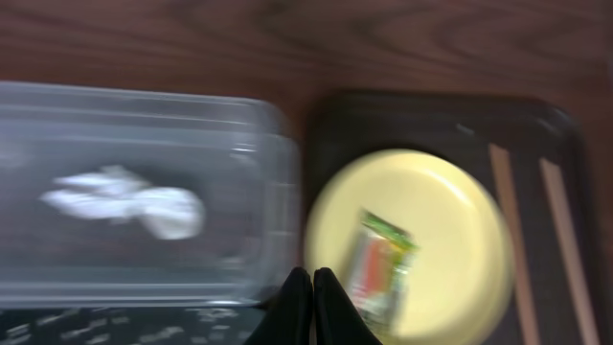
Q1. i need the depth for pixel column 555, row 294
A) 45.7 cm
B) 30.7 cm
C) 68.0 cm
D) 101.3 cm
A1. B)

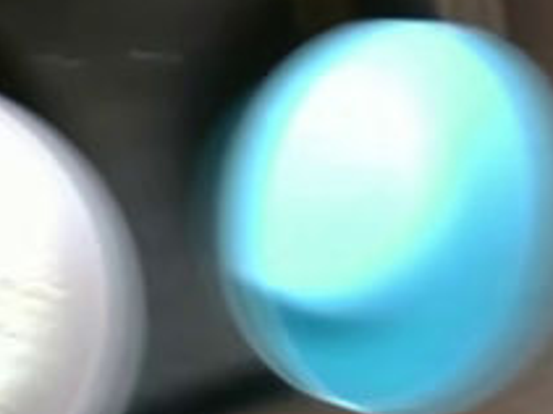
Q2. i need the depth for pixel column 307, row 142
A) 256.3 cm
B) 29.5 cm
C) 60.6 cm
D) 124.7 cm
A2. B)

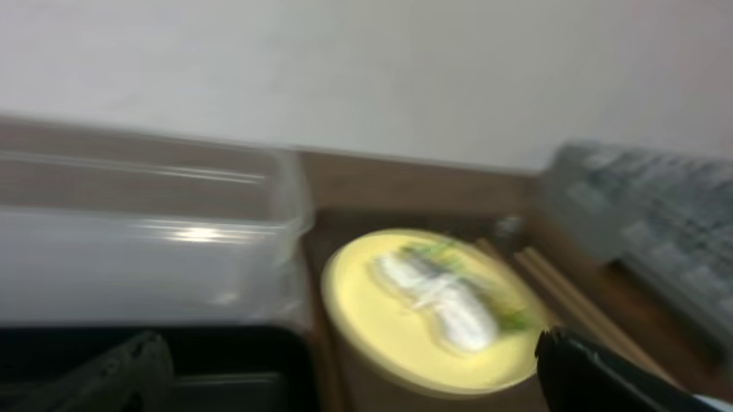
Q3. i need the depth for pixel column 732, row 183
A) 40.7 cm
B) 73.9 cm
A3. B)

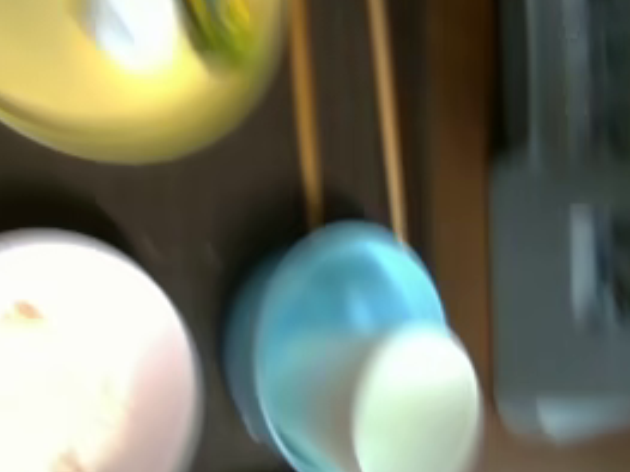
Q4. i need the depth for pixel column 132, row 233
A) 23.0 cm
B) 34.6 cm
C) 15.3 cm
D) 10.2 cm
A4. B)

